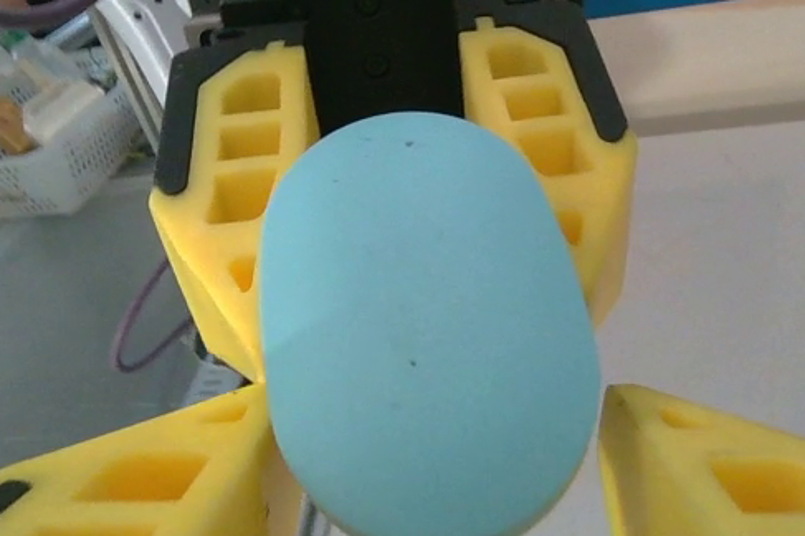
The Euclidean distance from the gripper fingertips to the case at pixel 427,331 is 1 in.
